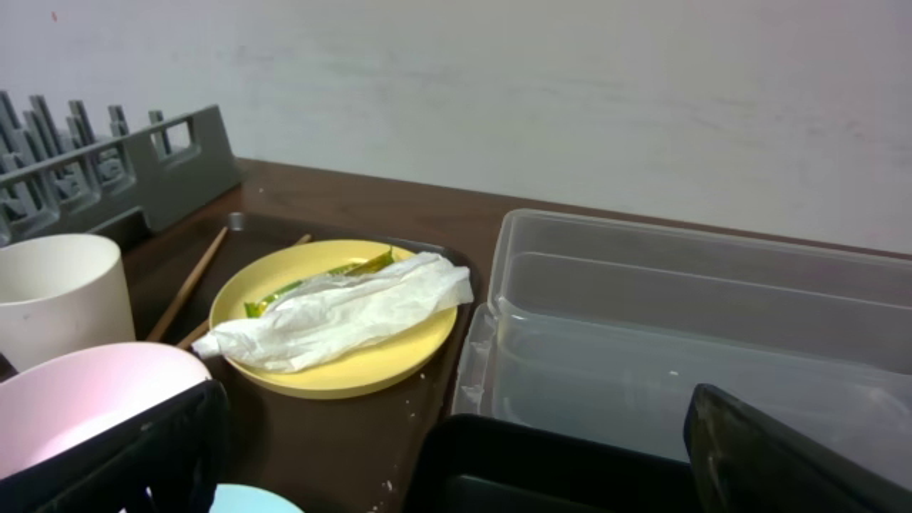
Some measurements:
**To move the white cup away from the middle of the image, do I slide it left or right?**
Left.

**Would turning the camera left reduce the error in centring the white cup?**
Yes.

